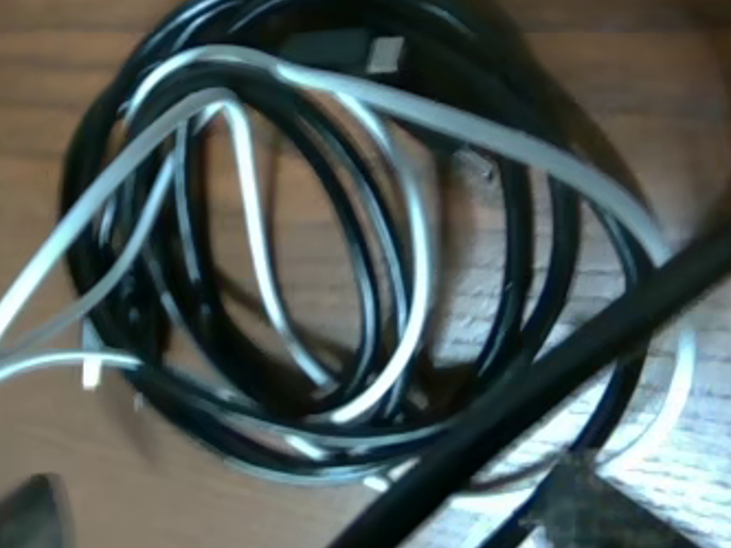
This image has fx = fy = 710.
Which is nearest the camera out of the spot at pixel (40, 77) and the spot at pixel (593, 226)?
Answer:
The spot at pixel (593, 226).
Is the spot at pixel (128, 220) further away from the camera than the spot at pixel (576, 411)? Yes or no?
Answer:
Yes.
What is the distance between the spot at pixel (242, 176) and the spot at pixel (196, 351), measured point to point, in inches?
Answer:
1.9 inches.
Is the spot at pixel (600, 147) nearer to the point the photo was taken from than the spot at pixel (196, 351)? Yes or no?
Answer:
Yes.
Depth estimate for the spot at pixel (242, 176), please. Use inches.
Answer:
6.6 inches.
